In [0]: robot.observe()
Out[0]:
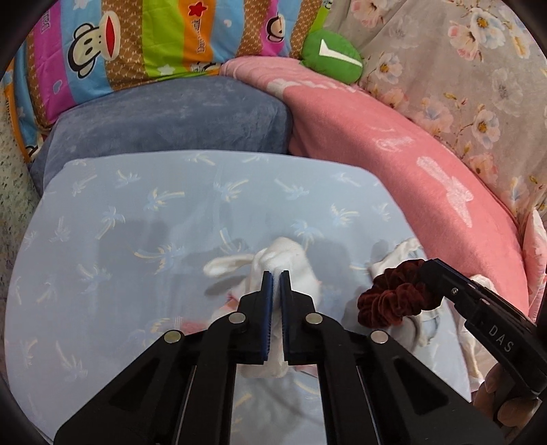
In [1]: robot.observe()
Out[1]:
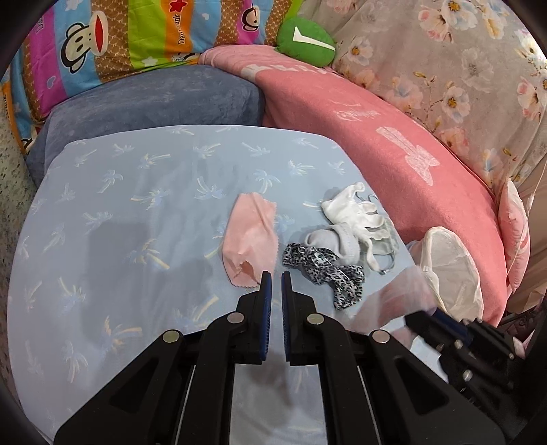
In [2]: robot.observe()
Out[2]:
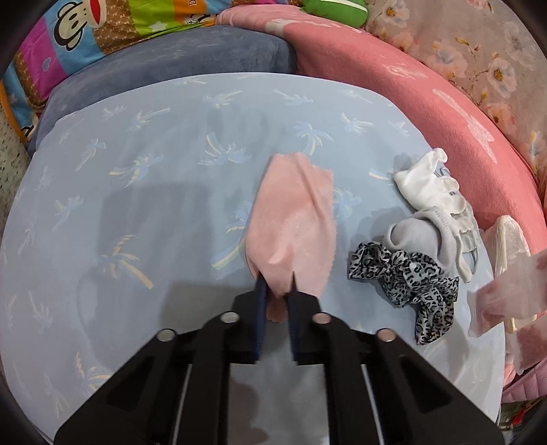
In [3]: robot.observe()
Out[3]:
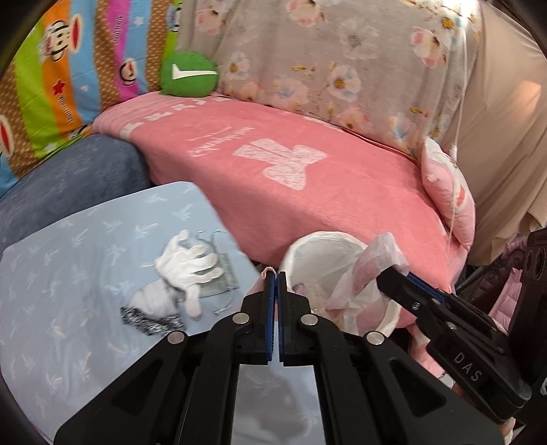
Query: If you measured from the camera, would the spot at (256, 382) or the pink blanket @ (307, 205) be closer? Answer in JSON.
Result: {"result": "spot at (256, 382)"}
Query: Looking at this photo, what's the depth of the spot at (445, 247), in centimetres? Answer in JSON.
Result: {"result_cm": 47.5}
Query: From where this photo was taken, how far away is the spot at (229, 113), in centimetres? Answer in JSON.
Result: {"result_cm": 79.7}
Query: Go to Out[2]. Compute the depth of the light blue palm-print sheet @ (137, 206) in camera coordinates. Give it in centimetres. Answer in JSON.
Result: {"result_cm": 13.6}
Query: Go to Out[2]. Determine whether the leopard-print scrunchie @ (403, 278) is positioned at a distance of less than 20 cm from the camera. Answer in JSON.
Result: {"result": true}
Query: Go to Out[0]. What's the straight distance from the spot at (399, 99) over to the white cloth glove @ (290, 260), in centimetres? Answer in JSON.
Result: {"result_cm": 114.0}
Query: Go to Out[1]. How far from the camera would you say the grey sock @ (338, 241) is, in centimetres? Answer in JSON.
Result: {"result_cm": 23.4}
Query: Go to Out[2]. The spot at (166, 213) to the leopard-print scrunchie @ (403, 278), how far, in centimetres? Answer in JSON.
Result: {"result_cm": 16.5}
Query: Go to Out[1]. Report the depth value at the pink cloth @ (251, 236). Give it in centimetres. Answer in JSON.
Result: {"result_cm": 24.5}
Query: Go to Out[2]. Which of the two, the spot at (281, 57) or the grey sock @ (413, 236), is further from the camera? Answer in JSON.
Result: {"result": "spot at (281, 57)"}
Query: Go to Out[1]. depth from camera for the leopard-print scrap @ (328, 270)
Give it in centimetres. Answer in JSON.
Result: {"result_cm": 22.4}
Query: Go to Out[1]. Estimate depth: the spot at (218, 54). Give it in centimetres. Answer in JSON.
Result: {"result_cm": 65.8}
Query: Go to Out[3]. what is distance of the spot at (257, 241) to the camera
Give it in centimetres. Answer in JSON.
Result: {"result_cm": 54.3}
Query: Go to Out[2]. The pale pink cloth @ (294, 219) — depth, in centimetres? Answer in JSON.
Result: {"result_cm": 14.1}
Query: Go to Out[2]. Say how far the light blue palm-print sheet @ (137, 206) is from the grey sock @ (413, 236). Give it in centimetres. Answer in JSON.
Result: {"result_cm": 20.0}
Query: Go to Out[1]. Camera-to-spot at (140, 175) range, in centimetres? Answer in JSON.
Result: {"result_cm": 26.3}
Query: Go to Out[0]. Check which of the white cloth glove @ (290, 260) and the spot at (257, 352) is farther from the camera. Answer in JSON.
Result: {"result": "white cloth glove @ (290, 260)"}
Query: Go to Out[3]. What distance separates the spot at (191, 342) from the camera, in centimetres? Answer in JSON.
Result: {"result_cm": 6.8}
